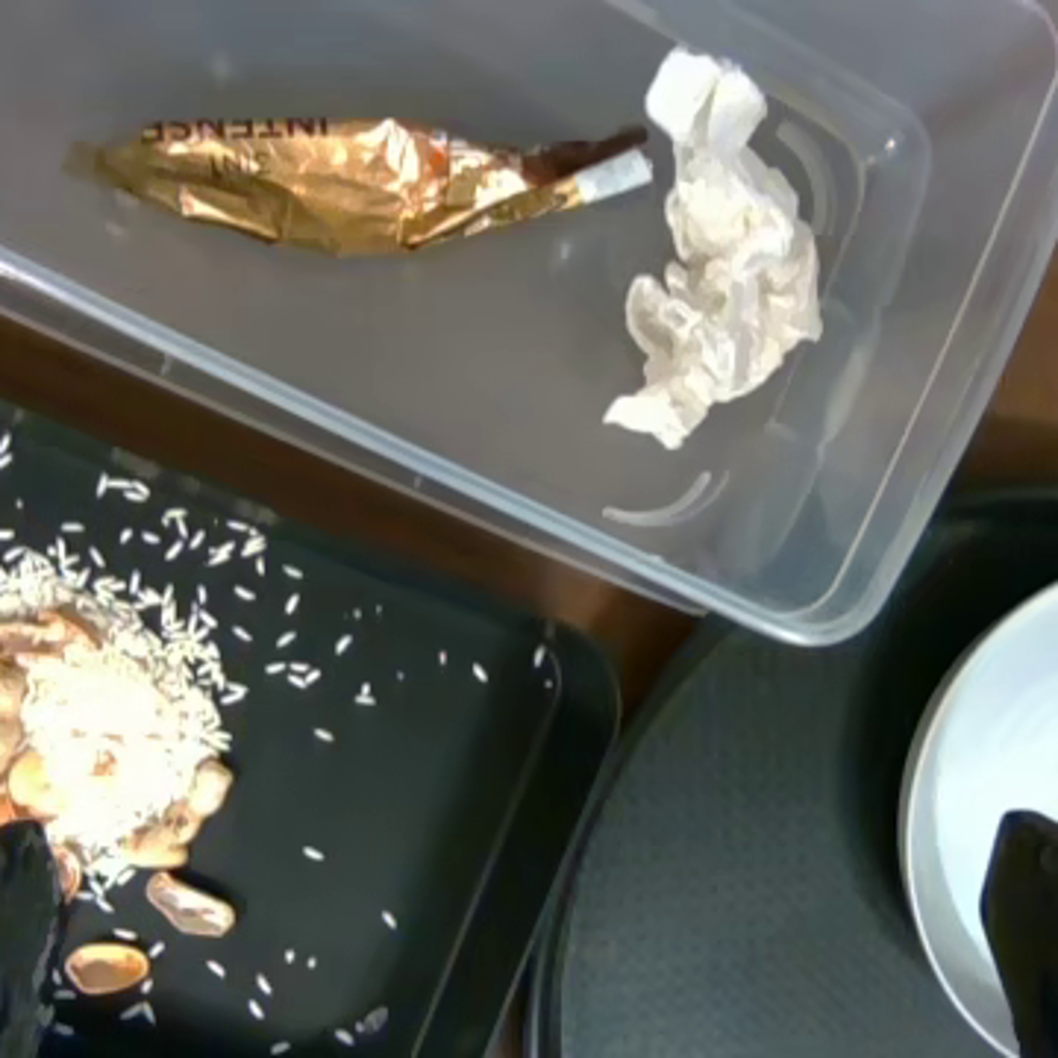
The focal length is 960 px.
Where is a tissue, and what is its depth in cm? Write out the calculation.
Position in the image: (727, 312)
Edge pixels: (709, 406), (751, 79)
Apparent span = sqrt((751 - 709)^2 + (406 - 79)^2) = 330 px
Real span ≈ 9.2 cm
Distance from the camera = focal length * real span / apparent span = 960 * 9.2 / 330 = 26.8 cm
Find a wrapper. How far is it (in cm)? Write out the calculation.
Position in the image: (330, 186)
Edge pixels: (100, 179), (611, 194)
Apparent span = sqrt((611 - 100)^2 + (194 - 179)^2) = 511 px
Real span ≈ 15.2 cm
Distance from the camera = focal length * real span / apparent span = 960 * 15.2 / 511 = 28.6 cm
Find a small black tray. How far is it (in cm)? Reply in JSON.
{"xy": [442, 792], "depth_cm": 31.2}
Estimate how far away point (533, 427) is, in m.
0.314
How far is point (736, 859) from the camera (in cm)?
32.9
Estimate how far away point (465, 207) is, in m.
0.284
